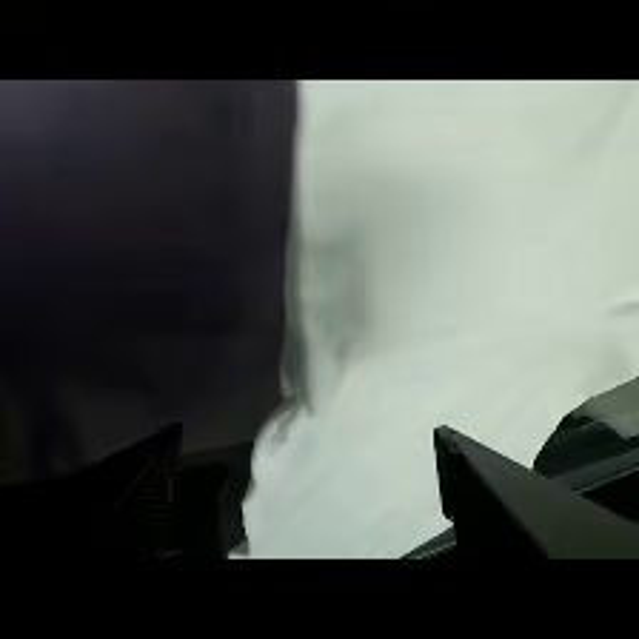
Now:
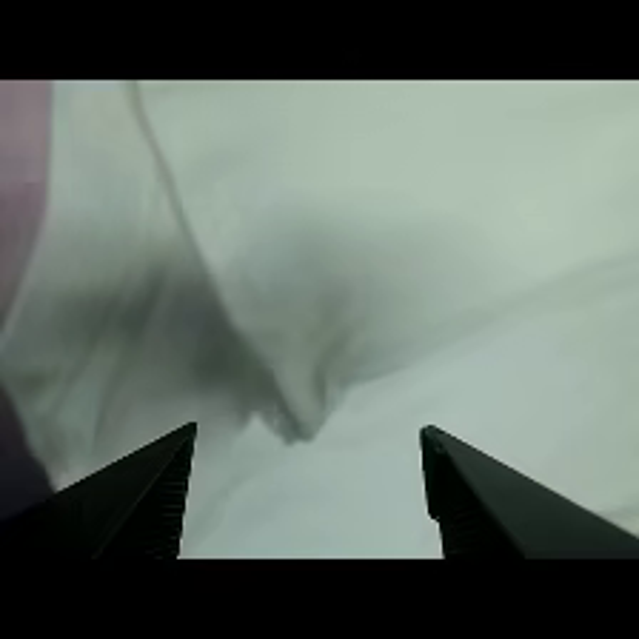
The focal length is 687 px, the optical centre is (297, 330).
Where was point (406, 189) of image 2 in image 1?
out of view
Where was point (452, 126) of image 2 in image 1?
out of view
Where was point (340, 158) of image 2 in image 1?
out of view
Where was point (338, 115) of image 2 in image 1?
out of view
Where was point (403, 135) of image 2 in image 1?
out of view
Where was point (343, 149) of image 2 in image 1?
out of view
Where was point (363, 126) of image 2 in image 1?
out of view
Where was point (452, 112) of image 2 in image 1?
out of view
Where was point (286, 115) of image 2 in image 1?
out of view
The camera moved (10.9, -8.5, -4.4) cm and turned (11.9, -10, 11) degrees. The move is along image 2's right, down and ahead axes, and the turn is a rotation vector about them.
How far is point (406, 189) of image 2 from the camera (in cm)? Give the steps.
In image 1: out of view, so can't triangulate
Depth ≈ 21.7 cm
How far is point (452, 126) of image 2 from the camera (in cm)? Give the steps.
In image 1: out of view, so can't triangulate
Depth ≈ 21.6 cm
